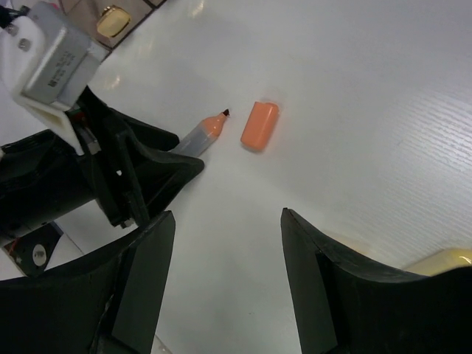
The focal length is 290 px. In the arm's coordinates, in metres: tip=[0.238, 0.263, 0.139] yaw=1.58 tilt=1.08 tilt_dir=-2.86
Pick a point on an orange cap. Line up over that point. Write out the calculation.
Orange cap: pixel (256, 136)
Going straight down, the gripper lands at: (293, 217)
Error right in the image ≈ -0.024 m
Error up in the image ≈ 0.070 m
Image right, in the arm's axes = (cos(yaw), sin(yaw)) = (cos(1.58), sin(1.58)) = (-0.009, 1.000)
Image up, in the arm's axes = (-sin(yaw), cos(yaw)) = (-1.000, -0.009)
Move = error right × image right + error up × image up = -0.024 × (-0.009, 1.000) + 0.070 × (-1.000, -0.009) = (-0.070, -0.025) m
Goal = tip + move = (0.238, 0.263) + (-0.070, -0.025) = (0.168, 0.238) m
Length of the move = √((-0.070)² + (-0.025)²) = 0.074 m
Lined up before moving (within 0.02 m)? 0.074 ≥ 0.02, so no
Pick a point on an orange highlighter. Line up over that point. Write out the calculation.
Orange highlighter: pixel (207, 132)
Going straight down, the gripper lands at: (293, 217)
Error right in the image ≈ -0.082 m
Error up in the image ≈ 0.085 m
Image right, in the arm's axes = (cos(yaw), sin(yaw)) = (cos(1.58), sin(1.58)) = (-0.009, 1.000)
Image up, in the arm's axes = (-sin(yaw), cos(yaw)) = (-1.000, -0.009)
Move = error right × image right + error up × image up = -0.082 × (-0.009, 1.000) + 0.085 × (-1.000, -0.009) = (-0.084, -0.083) m
Goal = tip + move = (0.238, 0.263) + (-0.084, -0.083) = (0.154, 0.180) m
Length of the move = √((-0.084)² + (-0.083)²) = 0.118 m
Lined up before moving (within 0.02 m)? 0.118 ≥ 0.02, so no
